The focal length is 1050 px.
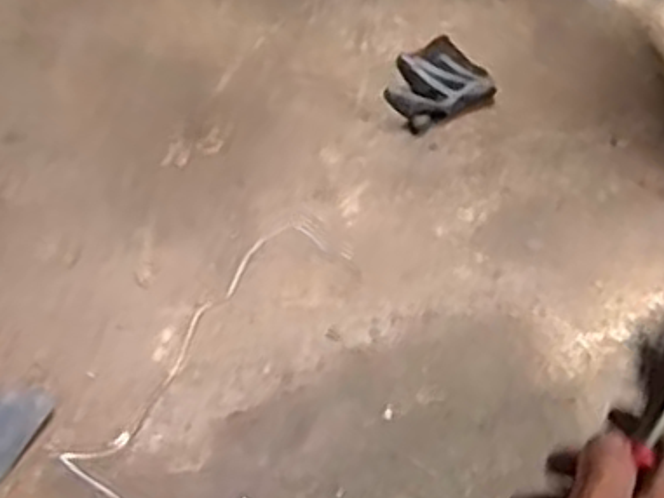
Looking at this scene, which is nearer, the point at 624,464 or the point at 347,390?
the point at 624,464

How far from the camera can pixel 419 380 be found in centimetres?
101.3

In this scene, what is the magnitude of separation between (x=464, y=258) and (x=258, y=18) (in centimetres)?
45.8

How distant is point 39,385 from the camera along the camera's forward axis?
1023 mm

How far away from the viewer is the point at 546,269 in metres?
1.095

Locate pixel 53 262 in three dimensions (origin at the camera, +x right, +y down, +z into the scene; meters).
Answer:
(-0.293, 0.015, 1.120)

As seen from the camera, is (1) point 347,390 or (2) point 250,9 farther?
(2) point 250,9

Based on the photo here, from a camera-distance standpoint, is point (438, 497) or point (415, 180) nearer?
point (438, 497)

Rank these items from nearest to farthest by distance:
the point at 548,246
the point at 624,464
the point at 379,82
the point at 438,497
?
1. the point at 624,464
2. the point at 438,497
3. the point at 548,246
4. the point at 379,82

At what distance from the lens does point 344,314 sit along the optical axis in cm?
106.6

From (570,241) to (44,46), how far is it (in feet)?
2.298

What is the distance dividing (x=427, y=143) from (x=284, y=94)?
0.185m

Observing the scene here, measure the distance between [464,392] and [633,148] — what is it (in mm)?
388

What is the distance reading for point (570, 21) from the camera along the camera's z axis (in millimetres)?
1327

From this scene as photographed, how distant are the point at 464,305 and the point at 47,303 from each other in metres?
0.428

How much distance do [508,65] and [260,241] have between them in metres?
0.399

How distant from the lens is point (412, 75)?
1.226m

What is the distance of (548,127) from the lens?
1.227 m

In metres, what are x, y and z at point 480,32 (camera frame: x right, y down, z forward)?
(0.186, -0.269, 1.328)

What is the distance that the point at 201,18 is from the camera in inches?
54.03

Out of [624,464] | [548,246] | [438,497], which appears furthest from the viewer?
[548,246]

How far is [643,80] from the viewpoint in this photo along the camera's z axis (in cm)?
126.6

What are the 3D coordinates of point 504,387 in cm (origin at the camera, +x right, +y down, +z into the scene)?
(16.8, 13.4, 100.1)
